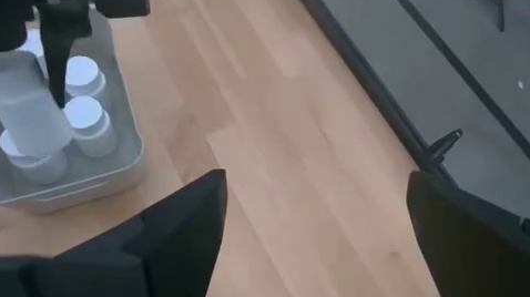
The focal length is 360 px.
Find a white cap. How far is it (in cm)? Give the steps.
Location: (84, 111)
Edge pixels: (75, 98), (97, 133)
Span in pixels = √((97 - 75)² + (133 - 98)²) = 41 px
True span ≈ 4.1 cm
Depth = focal length · true span / span in pixels = 360 · 4.1 / 41 = 36.0 cm
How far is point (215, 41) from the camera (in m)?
0.510
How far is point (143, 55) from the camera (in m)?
0.473
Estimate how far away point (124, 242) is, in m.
0.064
